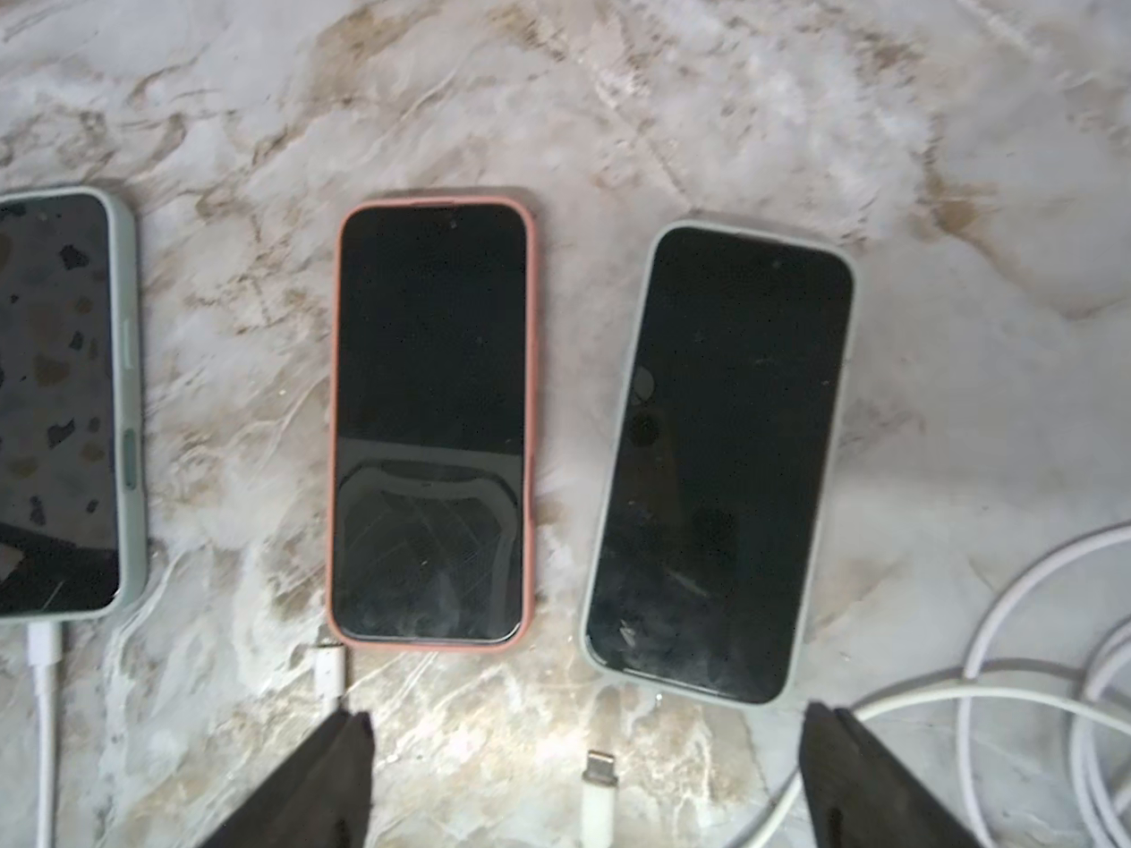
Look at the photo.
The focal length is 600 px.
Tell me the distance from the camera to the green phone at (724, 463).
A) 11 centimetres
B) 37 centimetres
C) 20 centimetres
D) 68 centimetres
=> C) 20 centimetres
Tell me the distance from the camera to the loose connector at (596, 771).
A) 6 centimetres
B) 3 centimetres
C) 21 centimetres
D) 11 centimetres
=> C) 21 centimetres
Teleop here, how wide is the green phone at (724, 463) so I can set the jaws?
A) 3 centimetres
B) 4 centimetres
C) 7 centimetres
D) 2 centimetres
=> C) 7 centimetres
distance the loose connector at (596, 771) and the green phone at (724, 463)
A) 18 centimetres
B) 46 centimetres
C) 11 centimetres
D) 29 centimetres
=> C) 11 centimetres
